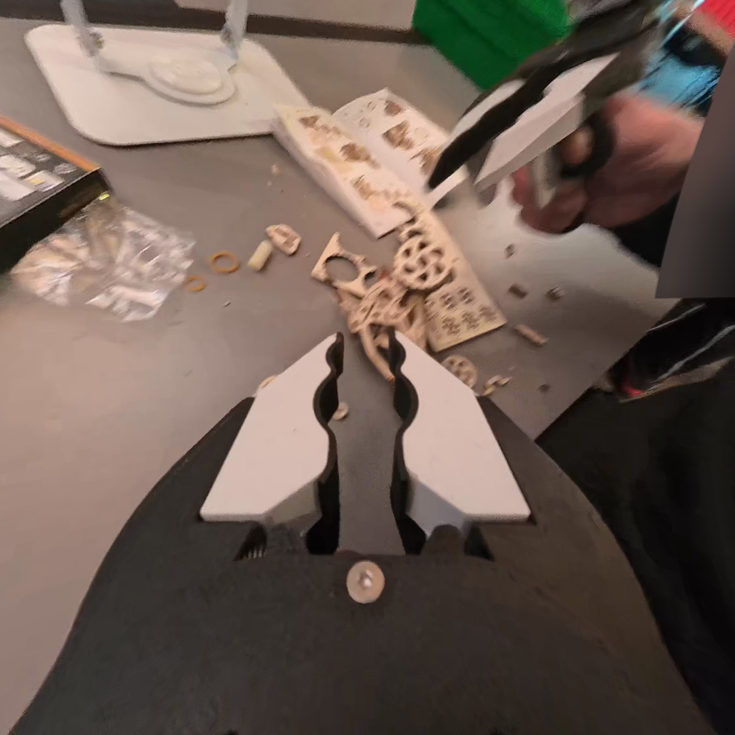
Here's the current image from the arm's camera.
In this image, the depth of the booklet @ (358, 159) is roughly 323 mm.
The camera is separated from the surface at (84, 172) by 211 mm.
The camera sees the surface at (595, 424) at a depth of 260 mm.
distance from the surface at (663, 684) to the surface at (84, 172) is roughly 339 mm
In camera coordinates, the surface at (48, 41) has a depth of 280 mm.
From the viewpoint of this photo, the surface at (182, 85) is 298 mm away.
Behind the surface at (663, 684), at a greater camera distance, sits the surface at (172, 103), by 251 mm.
